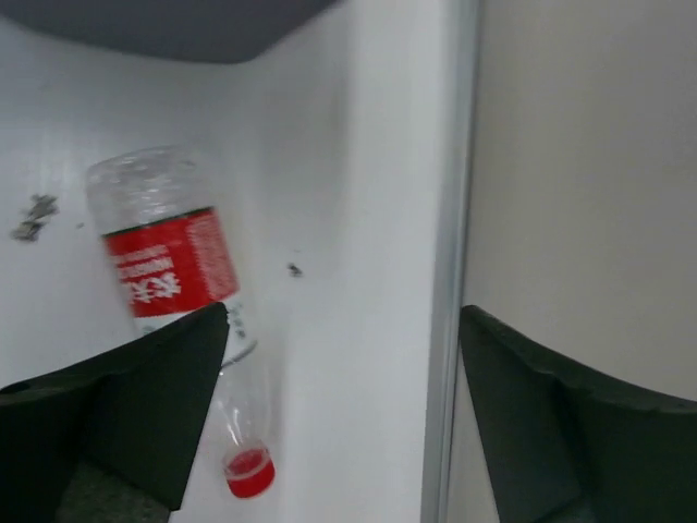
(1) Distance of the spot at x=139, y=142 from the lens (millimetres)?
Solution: 269mm
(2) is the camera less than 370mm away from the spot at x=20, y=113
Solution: yes
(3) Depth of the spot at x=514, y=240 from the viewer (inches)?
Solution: 15.6in
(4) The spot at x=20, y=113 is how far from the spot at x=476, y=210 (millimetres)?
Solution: 371mm
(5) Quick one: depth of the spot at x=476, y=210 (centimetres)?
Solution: 43.8cm
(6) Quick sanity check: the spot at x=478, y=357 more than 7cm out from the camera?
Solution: yes
